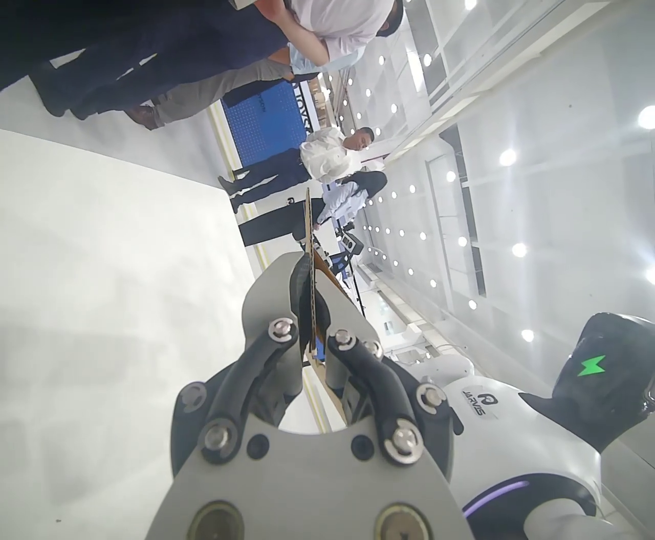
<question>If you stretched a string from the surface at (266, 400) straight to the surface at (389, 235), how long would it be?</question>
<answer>278.8 in or so.</answer>
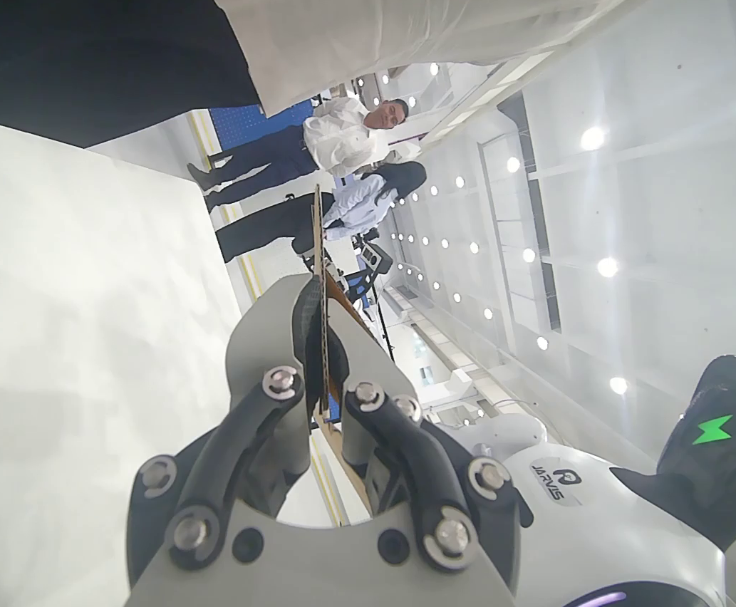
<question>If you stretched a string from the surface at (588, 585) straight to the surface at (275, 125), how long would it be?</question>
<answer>130.4 in or so.</answer>
